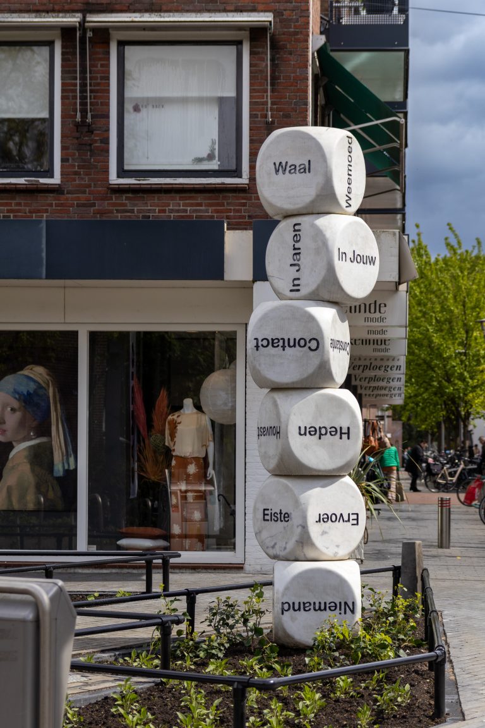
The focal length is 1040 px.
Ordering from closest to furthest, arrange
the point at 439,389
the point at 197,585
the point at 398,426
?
the point at 197,585 → the point at 439,389 → the point at 398,426

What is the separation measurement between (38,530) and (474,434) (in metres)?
68.4

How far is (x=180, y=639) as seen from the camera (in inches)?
288

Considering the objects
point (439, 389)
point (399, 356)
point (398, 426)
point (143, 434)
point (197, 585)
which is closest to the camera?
point (197, 585)

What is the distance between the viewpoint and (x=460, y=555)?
1502 cm

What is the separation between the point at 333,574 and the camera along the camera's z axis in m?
7.36

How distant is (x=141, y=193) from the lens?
1252 centimetres

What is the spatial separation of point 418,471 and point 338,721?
3018 cm

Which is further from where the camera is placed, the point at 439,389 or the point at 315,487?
the point at 439,389

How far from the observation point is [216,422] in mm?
13094

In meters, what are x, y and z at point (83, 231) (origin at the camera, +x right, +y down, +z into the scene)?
(-1.83, -1.52, 11.91)

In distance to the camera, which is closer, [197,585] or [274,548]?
[274,548]

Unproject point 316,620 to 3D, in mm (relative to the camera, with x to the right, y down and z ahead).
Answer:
(518, 1807, 7305)

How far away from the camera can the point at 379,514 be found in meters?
21.3

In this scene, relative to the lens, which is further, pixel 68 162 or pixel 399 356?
pixel 399 356

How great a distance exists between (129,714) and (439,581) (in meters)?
7.24

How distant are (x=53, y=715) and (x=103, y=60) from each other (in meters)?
10.9

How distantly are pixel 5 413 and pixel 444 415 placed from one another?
38479 mm

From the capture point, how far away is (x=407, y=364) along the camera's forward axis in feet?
160

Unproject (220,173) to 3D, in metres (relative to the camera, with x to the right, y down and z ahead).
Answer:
(-0.27, -2.31, 12.58)

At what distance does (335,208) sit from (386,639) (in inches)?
122

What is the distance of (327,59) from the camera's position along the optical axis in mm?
14219

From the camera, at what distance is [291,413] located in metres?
7.45
